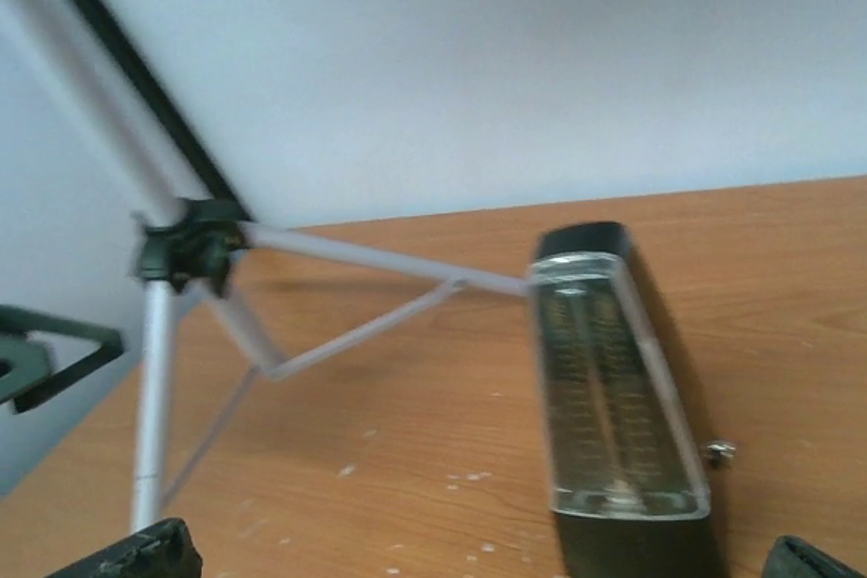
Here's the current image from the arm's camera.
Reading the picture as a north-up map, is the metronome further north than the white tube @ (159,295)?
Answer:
no
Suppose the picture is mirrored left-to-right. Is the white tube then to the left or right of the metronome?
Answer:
right
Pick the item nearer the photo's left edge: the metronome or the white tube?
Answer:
the white tube
